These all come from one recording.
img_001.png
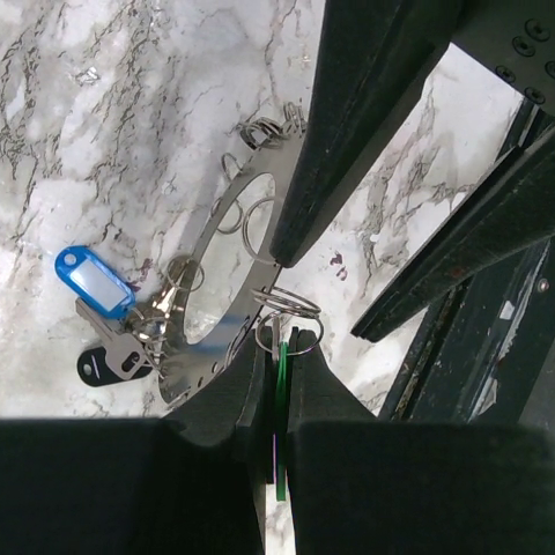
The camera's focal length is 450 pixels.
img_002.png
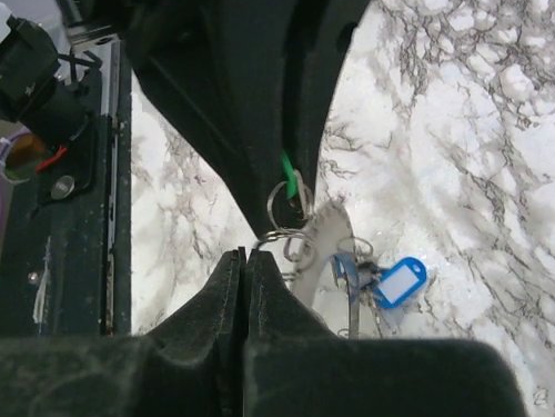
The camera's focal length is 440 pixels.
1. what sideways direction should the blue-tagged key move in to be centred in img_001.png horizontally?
right
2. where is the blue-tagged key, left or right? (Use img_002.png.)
right
